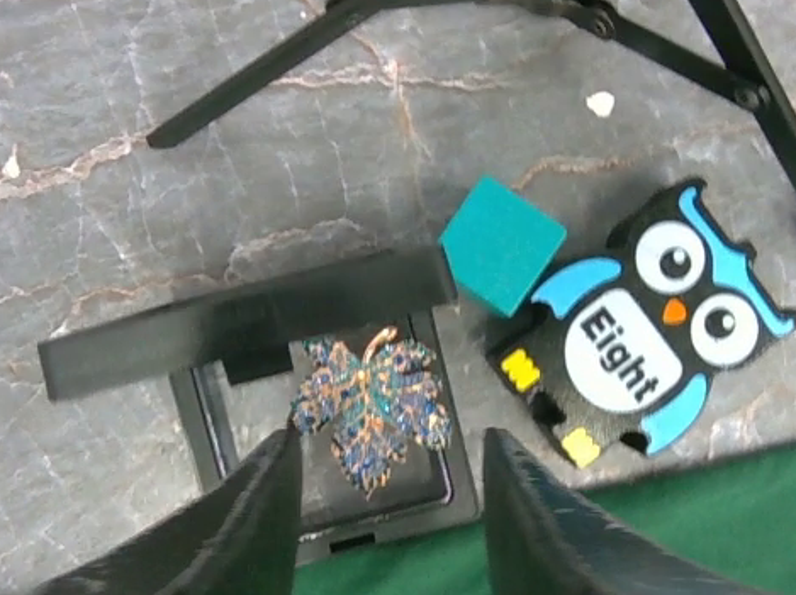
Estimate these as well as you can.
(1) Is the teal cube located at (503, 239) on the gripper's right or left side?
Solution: Easy: right.
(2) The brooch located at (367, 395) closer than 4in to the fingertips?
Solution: yes
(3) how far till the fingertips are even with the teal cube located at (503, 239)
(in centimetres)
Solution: About 5.1cm, forward only.
